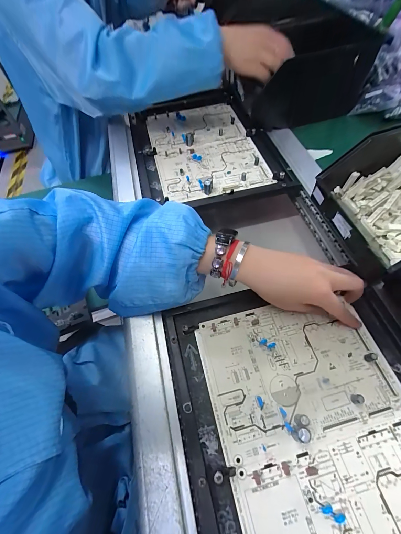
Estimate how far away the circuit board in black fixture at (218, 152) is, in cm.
48.1
